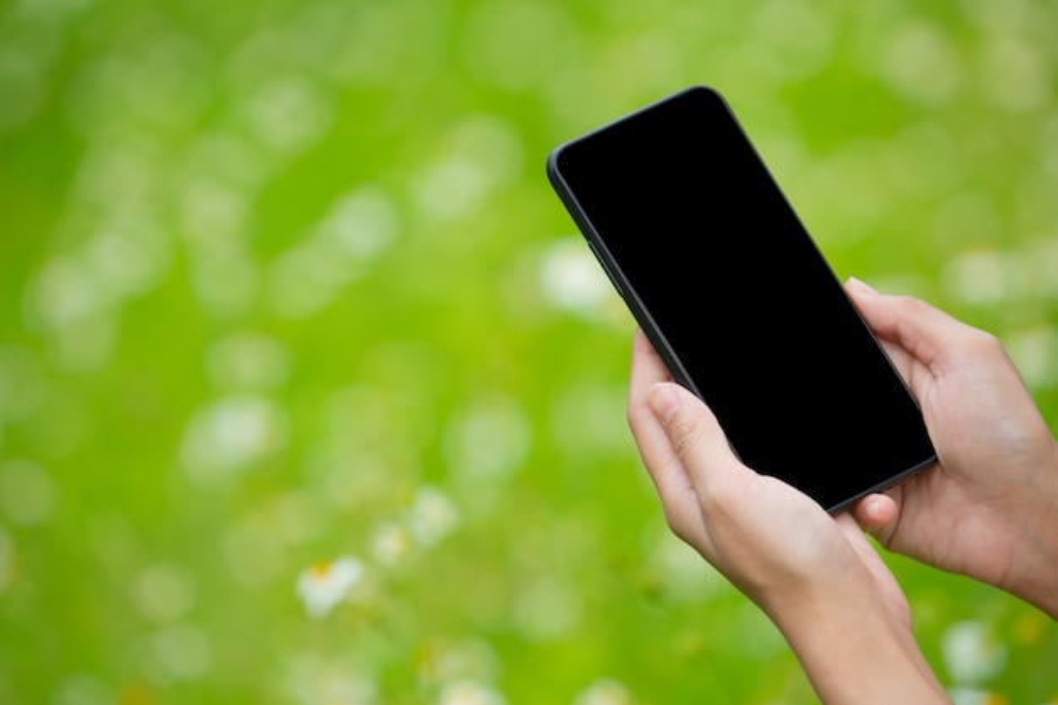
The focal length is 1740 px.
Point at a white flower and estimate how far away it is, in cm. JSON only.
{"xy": [328, 584], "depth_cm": 64.5}
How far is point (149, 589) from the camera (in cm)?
79.0
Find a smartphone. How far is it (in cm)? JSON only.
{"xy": [741, 296], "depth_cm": 62.3}
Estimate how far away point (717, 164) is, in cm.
63.5
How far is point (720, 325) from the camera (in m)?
0.618
